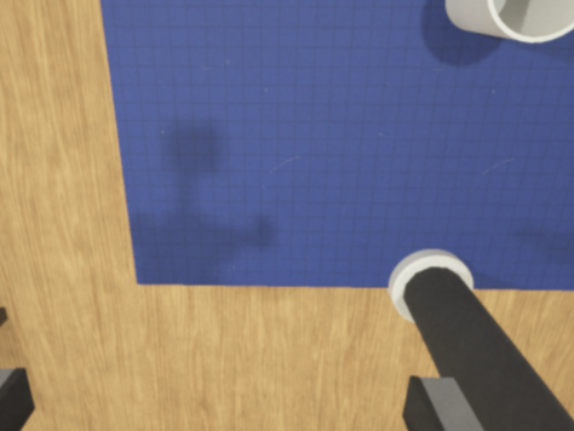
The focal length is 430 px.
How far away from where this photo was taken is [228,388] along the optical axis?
1328mm

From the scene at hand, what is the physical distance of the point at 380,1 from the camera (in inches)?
16.00

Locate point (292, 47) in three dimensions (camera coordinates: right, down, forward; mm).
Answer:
(4, -158, 418)

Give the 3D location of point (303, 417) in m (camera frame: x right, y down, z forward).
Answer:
(0.051, 0.654, 1.375)

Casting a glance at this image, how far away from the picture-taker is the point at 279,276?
50.2 centimetres

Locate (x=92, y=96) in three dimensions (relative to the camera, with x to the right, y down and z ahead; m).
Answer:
(-0.462, -0.282, 1.016)

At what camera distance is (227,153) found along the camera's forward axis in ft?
1.478

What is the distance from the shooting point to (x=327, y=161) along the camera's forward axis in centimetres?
45.6

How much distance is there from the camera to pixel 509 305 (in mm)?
1241

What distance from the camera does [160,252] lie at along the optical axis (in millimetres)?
488

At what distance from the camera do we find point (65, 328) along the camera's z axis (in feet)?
4.070

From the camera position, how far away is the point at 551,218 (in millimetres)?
484
